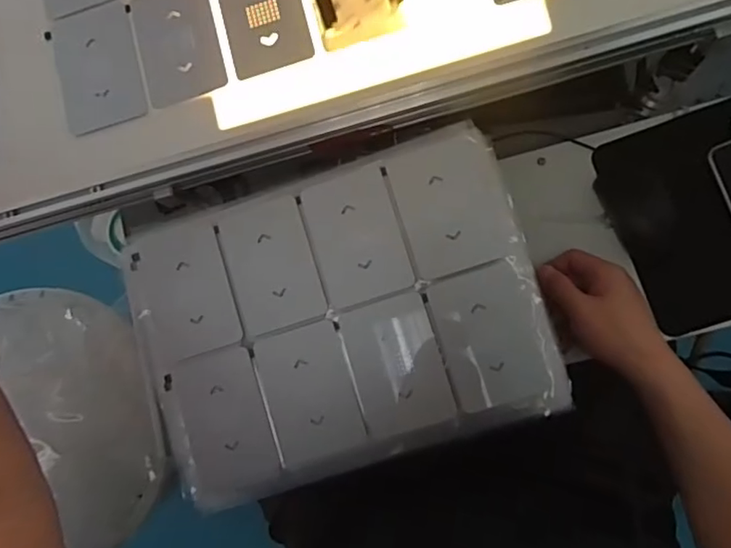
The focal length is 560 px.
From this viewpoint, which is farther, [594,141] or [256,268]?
[594,141]

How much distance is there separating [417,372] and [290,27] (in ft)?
1.09

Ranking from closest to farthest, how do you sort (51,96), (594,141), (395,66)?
(395,66), (51,96), (594,141)

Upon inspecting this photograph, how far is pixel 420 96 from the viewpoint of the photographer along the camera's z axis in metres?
0.51

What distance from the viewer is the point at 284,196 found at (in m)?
0.52

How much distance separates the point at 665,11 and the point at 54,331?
29.29 inches

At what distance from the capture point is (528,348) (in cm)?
48.7

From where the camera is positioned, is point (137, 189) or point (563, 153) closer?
point (137, 189)

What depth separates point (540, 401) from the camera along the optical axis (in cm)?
48.3

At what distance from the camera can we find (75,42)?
1.775 ft

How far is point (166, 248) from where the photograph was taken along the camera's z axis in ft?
1.77

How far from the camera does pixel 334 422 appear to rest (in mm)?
499

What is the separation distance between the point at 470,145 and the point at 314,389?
259 millimetres

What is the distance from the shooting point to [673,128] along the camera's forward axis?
1.938ft

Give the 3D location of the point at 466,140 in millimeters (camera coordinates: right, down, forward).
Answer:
(90, -118, 500)

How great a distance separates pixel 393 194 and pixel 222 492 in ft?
1.02

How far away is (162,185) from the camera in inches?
20.98

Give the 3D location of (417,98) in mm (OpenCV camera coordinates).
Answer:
(47, -158, 507)

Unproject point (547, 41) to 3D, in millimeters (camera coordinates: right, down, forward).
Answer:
(154, -197, 477)

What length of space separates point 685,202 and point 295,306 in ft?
1.35

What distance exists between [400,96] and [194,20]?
20.5 cm

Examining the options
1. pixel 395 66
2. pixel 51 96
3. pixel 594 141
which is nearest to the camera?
pixel 395 66

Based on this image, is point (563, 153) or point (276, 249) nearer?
point (276, 249)
